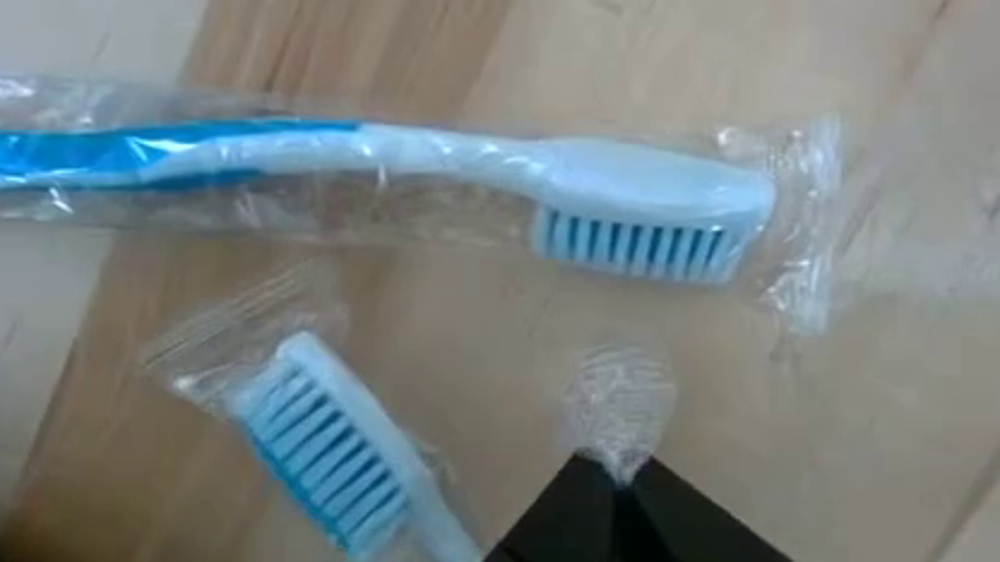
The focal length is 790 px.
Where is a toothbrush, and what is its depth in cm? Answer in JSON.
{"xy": [332, 445], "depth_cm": 10.9}
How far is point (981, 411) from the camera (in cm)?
11.4
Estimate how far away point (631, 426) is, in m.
0.12
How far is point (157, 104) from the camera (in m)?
0.11
